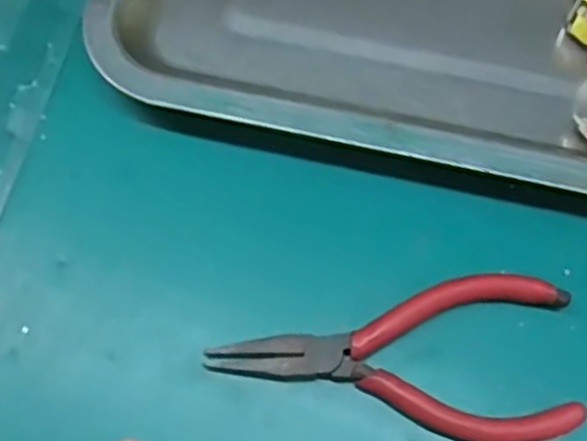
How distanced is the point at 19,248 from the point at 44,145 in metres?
0.044

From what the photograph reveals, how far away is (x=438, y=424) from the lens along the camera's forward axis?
0.247 metres

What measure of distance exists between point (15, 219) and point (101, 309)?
5.1 centimetres

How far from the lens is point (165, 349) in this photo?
0.267 m

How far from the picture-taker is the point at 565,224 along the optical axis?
0.278 m

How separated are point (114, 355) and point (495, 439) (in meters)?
0.137

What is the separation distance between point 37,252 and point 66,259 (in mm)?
11

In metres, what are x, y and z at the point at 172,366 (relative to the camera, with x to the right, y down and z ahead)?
(-0.044, 0.052, 0.265)

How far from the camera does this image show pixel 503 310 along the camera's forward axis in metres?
0.268

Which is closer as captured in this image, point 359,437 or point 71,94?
point 359,437

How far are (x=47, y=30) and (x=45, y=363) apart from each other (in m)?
0.141

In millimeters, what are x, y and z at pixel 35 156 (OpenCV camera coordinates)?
(-103, -26, 295)

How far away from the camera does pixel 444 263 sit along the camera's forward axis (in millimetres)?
272

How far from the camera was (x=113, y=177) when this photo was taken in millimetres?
291

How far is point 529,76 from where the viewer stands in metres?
0.310

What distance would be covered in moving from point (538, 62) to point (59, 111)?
0.661 feet

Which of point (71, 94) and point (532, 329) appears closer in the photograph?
point (532, 329)

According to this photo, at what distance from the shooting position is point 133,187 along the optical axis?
0.950ft

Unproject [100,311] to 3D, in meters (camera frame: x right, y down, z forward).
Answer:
(-0.072, 0.034, 0.274)

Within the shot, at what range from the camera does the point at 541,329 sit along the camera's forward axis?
10.44 inches

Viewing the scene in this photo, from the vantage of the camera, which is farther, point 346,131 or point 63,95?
point 63,95
